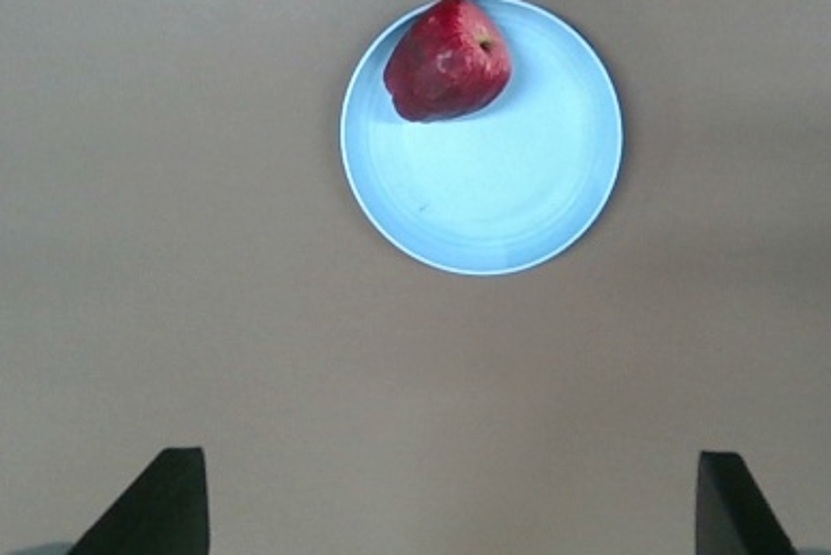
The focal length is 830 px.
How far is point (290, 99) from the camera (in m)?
0.608
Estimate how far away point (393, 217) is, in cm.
60.7
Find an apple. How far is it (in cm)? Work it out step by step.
Pixel: (448, 61)
Opposite edges: (387, 91), (500, 34)
Apparent span = √((500 - 387)² + (91 - 34)²) = 127 px
Real span ≈ 8.3 cm
Distance = focal length × real span / apparent span = 830 × 8.3 / 127 = 54.2 cm
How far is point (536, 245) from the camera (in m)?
0.603
